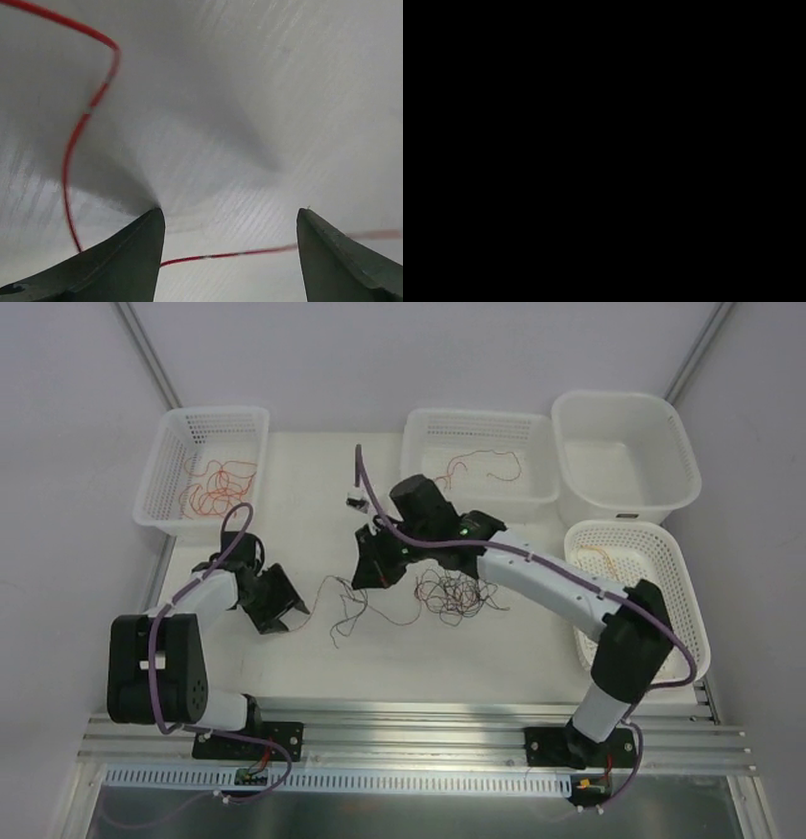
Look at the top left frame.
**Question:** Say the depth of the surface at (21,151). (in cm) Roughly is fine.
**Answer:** Approximately 11 cm.

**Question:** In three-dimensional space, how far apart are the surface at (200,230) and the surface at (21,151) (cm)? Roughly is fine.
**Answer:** That's roughly 8 cm.

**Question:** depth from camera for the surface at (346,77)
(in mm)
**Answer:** Looks like 132 mm.

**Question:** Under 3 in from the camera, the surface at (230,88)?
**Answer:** nope

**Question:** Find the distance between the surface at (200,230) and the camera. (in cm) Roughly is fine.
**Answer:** That's 16 cm.

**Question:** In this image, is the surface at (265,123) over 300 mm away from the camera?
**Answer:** nope

